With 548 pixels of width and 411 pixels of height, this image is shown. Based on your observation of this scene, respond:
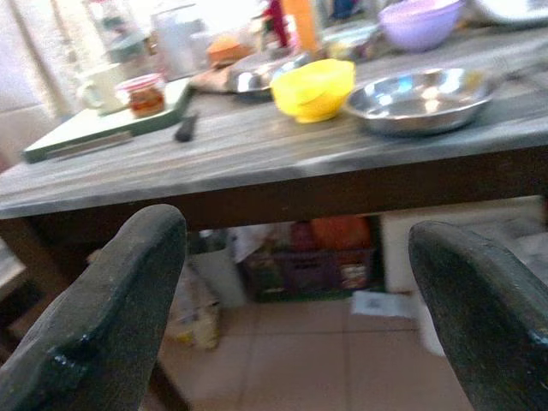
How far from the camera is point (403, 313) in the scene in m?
0.97

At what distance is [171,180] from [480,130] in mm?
330

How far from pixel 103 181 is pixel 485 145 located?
443 mm

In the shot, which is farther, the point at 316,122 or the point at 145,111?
the point at 145,111

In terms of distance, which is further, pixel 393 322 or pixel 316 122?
pixel 393 322

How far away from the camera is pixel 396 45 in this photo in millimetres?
658

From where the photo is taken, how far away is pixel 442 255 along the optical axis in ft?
0.27

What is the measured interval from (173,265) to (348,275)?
1004 mm

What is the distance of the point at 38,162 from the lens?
613mm

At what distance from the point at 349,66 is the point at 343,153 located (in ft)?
0.46

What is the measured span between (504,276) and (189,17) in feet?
3.29

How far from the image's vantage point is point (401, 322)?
0.96 meters

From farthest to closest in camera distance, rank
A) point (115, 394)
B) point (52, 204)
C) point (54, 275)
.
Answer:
point (54, 275) > point (52, 204) > point (115, 394)

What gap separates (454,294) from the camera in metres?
0.08

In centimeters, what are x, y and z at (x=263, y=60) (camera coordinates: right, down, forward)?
(-2.5, -26.0, 62.5)

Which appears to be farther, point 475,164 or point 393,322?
point 393,322

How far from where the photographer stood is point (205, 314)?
3.515 feet

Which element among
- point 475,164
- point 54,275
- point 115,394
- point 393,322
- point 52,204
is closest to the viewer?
point 115,394

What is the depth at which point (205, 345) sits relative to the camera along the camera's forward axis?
1031 millimetres

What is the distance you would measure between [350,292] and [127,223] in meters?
1.06

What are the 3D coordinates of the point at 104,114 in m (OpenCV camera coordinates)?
(-0.358, -0.188, 0.721)

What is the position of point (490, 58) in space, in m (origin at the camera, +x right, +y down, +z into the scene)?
(0.324, -0.222, 0.526)

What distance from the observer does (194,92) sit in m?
0.79
